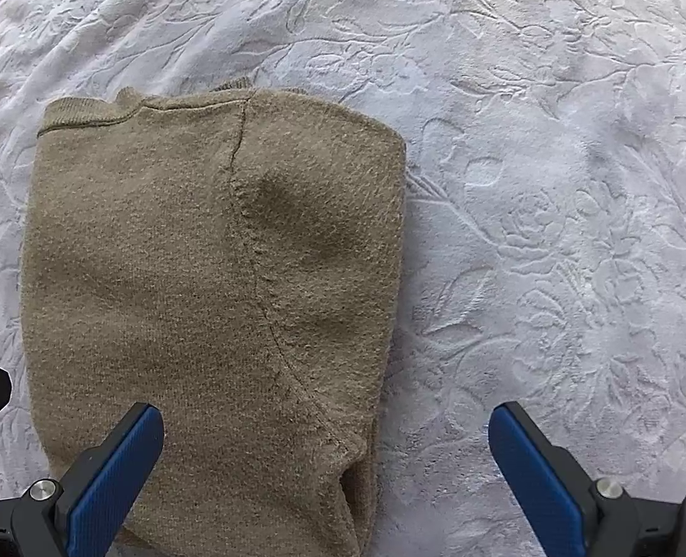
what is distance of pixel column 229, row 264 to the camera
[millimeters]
That's 170 mm.

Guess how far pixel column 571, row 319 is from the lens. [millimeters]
195 mm from the camera.

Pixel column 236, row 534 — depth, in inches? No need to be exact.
About 6 in from the camera.

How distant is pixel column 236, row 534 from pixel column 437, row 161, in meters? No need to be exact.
Best guess: 0.22 m.

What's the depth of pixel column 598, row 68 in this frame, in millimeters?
Its depth is about 213 mm.

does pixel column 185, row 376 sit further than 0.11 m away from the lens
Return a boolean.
True

